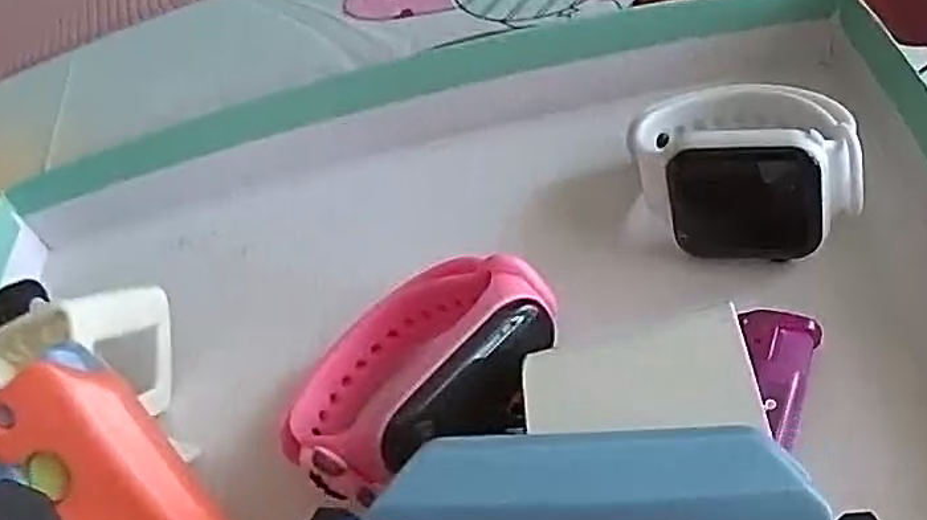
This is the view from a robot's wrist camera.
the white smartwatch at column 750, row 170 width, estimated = 56 mm
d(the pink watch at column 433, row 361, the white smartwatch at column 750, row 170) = 84 mm
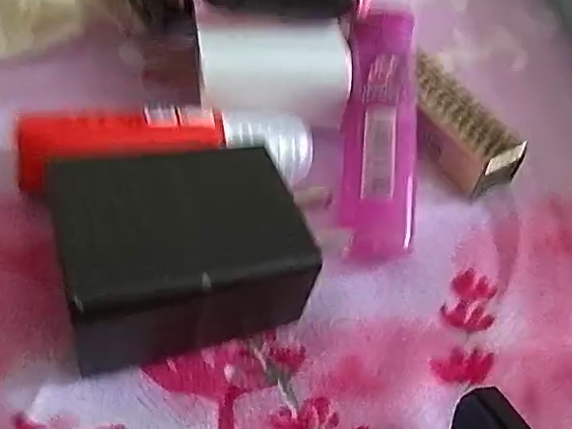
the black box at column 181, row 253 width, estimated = 50 mm
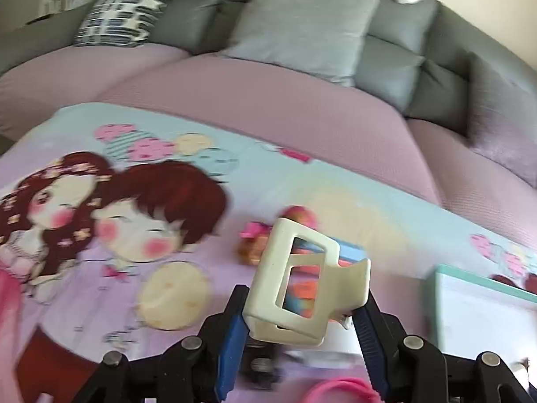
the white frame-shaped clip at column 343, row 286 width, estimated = 42 mm
